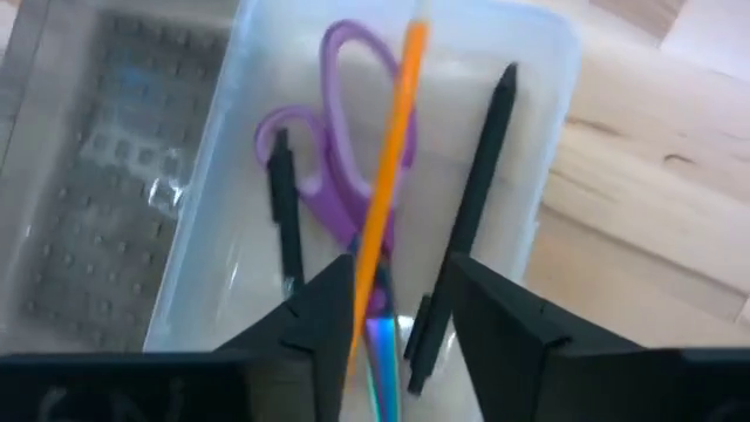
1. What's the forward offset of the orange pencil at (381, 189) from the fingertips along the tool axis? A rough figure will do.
Roughly 5 cm
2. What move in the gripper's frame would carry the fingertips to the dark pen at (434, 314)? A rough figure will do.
2 cm right; 4 cm down; 4 cm forward
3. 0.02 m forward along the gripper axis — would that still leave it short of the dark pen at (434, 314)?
Yes
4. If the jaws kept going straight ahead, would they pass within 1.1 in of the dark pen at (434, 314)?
No
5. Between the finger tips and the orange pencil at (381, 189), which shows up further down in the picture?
The finger tips
